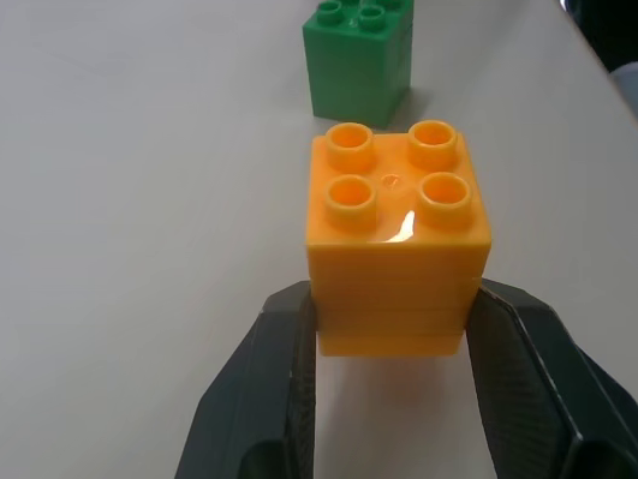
I want to know how far the point at 399,144 is from the camera. Use inches. Round it. Tell me briefly.
=> 4 in, roughly.
Can you tell how far the point at 459,135 is from the camera (inches)? Round it. Answer in a sentence.
=> The point at 459,135 sits about 4 in away.
please estimate depth for the point at 343,199
Use inches. Round it. Answer in a sentence.
=> The camera is 3 in from the point at 343,199.
In this picture, how far from the camera is the point at 358,135 (inches)? Round it. Tell me briefly.
=> 4 in.
Under 9.3 in from the camera, the point at 332,130? (Y/N)
=> Y.
